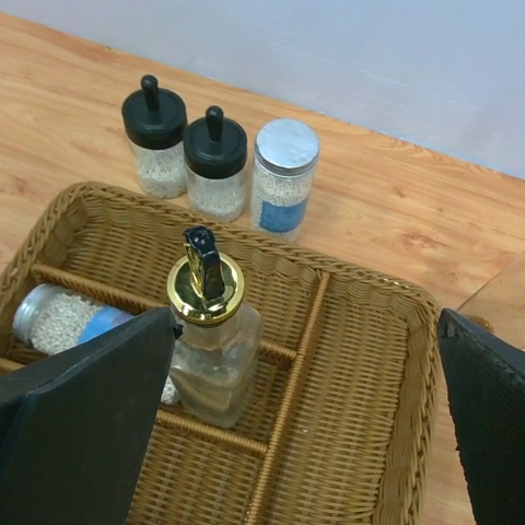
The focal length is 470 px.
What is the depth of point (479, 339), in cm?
11.3
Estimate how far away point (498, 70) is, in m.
0.523
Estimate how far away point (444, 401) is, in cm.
48.7
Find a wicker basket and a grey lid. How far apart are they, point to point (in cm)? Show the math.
Wicker basket: at (318, 462), depth ≈ 43.4 cm
Grey lid: at (287, 139), depth ≈ 41.8 cm
Offset across the image ≈ 29.5 cm
Depth offset = 43.4 − 41.8 = 1.6 cm
Distance = √(offset across the image² + depth offset²) = √(29.5² + 1.6²) = 29.5 cm
